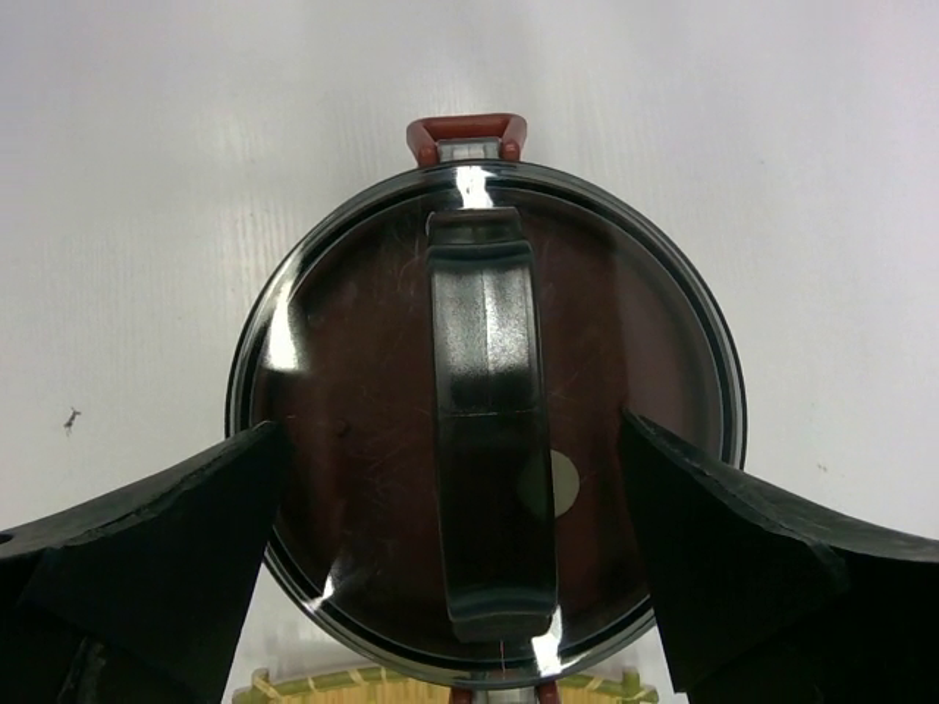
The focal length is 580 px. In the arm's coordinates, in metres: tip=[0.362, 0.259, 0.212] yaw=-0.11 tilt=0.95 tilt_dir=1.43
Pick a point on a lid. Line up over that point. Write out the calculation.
Lid: pixel (448, 348)
Spot straight below the gripper: (452, 431)
Offset right in the picture ≈ -0.001 m
Offset up in the picture ≈ 0.018 m
Picture right, in the arm's axes = (cos(yaw), sin(yaw)) = (cos(-0.11), sin(-0.11)) = (0.994, -0.110)
Picture up, in the arm's axes = (-sin(yaw), cos(yaw)) = (0.110, 0.994)
Move = offset right · picture right + offset up · picture up = -0.001 · (0.994, -0.110) + 0.018 · (0.110, 0.994) = (0.001, 0.018) m
Target = tip + move = (0.362, 0.259) + (0.001, 0.018) = (0.363, 0.277) m
Length of the move = √(0.001² + 0.018²) = 0.018 m
Lined up before the move (within 0.02 m)? 0.018 < 0.02, so yes
